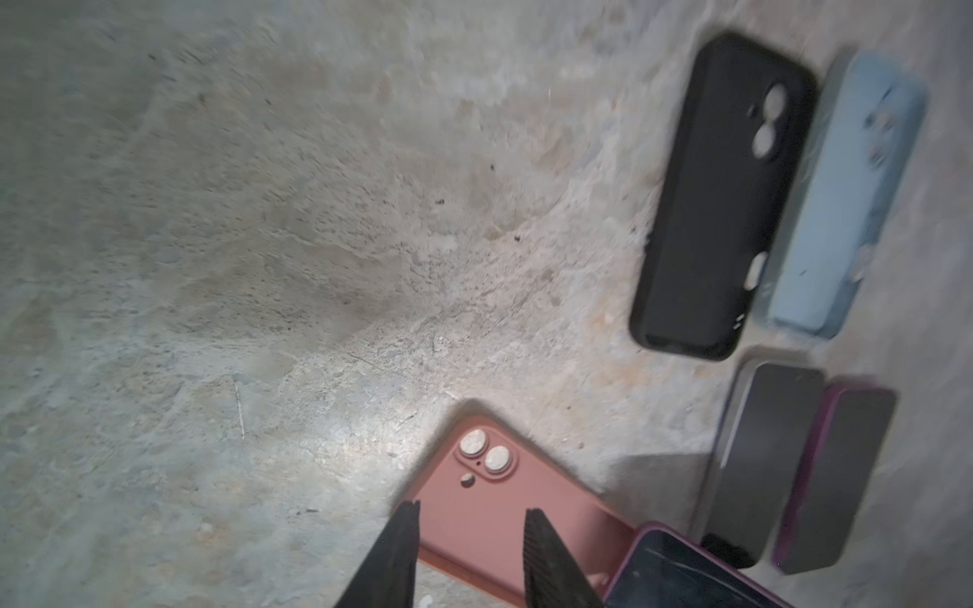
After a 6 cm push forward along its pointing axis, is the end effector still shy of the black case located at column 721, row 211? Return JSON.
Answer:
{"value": true}
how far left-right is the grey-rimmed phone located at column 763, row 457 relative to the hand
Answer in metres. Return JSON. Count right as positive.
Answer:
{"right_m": 0.199}
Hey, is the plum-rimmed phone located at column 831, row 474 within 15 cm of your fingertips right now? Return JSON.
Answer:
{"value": false}
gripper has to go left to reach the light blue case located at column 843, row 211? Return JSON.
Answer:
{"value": false}
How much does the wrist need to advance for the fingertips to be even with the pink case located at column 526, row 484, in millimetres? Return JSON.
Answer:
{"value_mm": 69}
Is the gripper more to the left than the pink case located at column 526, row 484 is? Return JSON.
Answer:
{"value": true}
